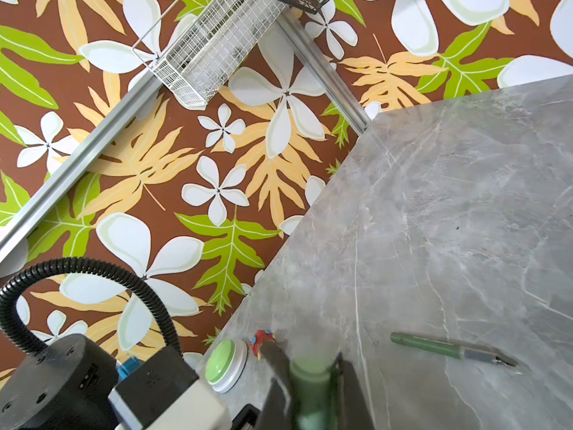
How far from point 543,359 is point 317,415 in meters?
0.255

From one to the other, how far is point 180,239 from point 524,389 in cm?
61.4

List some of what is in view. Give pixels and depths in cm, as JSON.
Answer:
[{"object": "dark green pen", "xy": [452, 349], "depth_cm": 27.4}, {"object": "pale green pen cap", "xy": [310, 389], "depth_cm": 8.0}, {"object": "green button", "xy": [225, 365], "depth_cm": 51.3}, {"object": "small red toy", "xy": [262, 336], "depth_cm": 47.6}]

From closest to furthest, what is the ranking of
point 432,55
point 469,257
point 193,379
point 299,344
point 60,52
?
point 193,379, point 469,257, point 299,344, point 432,55, point 60,52

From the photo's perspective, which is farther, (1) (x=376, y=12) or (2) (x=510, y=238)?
(1) (x=376, y=12)

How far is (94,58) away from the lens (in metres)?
0.561

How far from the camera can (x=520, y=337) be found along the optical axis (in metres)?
0.246

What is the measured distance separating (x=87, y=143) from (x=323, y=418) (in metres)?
0.614

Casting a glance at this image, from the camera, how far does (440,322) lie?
1.008 ft

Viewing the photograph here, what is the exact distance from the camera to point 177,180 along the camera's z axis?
2.117 ft

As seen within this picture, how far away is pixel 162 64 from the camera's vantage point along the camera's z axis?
1.828 feet

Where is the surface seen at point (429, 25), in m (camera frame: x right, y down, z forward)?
(0.229, -0.282, 0.453)

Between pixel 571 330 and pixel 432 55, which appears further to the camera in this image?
pixel 432 55

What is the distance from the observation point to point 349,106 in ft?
2.454

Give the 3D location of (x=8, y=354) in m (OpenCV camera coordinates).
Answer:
(-0.504, 0.238, 0.575)

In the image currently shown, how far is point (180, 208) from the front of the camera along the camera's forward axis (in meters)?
0.655

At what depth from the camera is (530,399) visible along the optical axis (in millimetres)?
218

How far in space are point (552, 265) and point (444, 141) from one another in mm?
268
